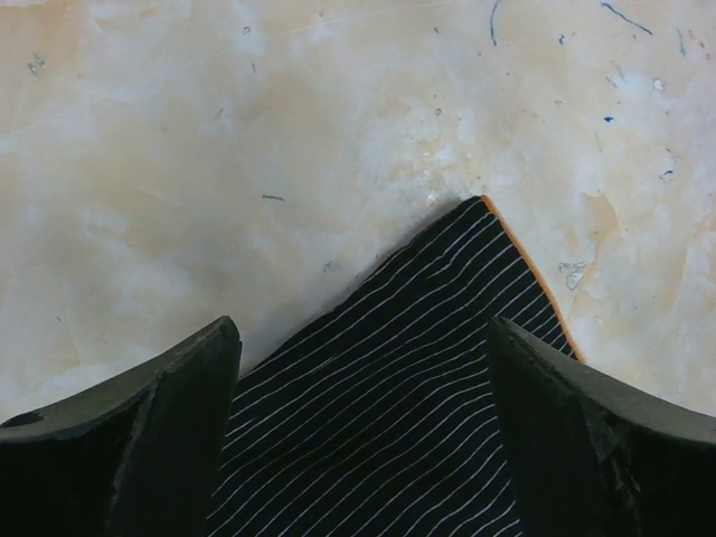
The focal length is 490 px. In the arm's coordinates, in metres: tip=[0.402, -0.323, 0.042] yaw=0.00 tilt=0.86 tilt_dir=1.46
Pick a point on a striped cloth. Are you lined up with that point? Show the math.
Striped cloth: pixel (366, 455)
Spot straight below the gripper: (354, 322)
Gap right in the picture ≈ 0.004 m
Gap up in the picture ≈ -0.048 m
Picture right, in the arm's axes = (cos(yaw), sin(yaw)) = (cos(0.00), sin(0.00)) = (1.000, 0.000)
Picture up, in the arm's axes = (-sin(yaw), cos(yaw)) = (0.000, 1.000)
Move = gap right * picture right + gap up * picture up = 0.004 * (1.000, 0.000) + (-0.048) * (0.000, 1.000) = (0.004, -0.048) m
Goal = tip + move = (0.402, -0.323) + (0.004, -0.048) = (0.406, -0.371) m
Length of the move = sqrt(0.004^2 + (-0.048)^2) = 0.048 m
Lined up (within 0.02 m)? 0.048 >= 0.02, so no
